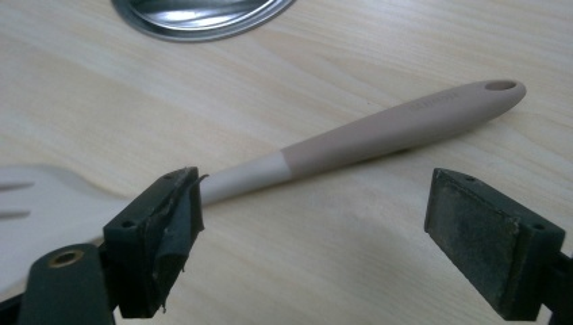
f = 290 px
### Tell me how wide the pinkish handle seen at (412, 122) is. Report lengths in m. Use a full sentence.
The real-world width of the pinkish handle seen at (412, 122) is close to 0.020 m.

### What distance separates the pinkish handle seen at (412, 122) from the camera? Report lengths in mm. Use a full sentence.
The pinkish handle seen at (412, 122) is at a depth of 139 mm.

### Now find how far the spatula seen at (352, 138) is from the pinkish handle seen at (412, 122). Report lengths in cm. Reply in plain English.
Straight-line distance, the pinkish handle seen at (412, 122) to the spatula seen at (352, 138): 2.9 cm.

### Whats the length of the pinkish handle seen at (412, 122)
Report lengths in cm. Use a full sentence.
Lengthwise, the pinkish handle seen at (412, 122) comes in at around 11.9 cm.

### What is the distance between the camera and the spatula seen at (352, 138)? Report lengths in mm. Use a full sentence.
From where the picture was taken, the spatula seen at (352, 138) is about 142 mm away.

